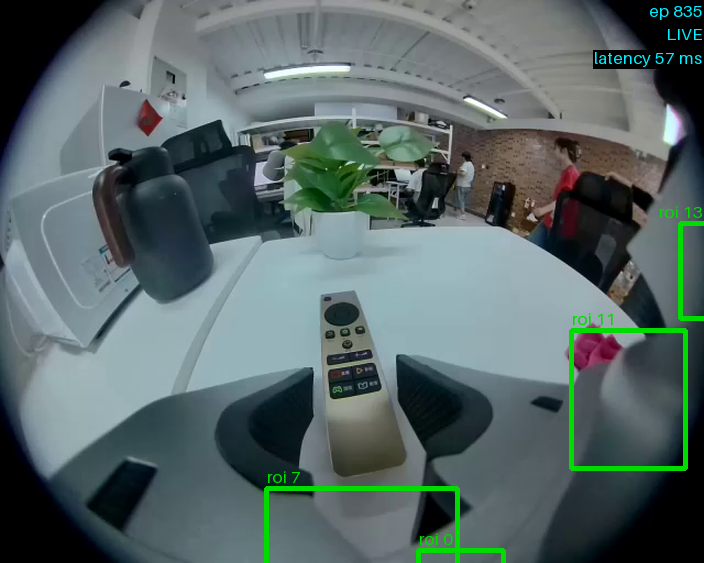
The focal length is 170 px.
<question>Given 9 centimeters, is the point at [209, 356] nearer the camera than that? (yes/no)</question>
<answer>no</answer>
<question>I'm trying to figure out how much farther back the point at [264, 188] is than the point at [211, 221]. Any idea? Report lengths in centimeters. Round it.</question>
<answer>approx. 155 centimeters</answer>
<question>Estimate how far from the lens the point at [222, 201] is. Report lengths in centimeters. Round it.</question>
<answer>approx. 56 centimeters</answer>
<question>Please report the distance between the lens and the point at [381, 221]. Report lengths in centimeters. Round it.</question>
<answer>approx. 304 centimeters</answer>
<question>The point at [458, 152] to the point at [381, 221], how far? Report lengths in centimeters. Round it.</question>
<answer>approx. 378 centimeters</answer>
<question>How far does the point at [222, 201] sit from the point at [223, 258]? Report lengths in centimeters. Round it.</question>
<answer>approx. 50 centimeters</answer>
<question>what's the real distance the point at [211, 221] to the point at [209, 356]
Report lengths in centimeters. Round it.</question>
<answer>approx. 73 centimeters</answer>
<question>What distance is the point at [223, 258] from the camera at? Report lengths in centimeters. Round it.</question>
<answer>approx. 28 centimeters</answer>
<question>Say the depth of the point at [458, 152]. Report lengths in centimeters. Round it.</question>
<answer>approx. 375 centimeters</answer>
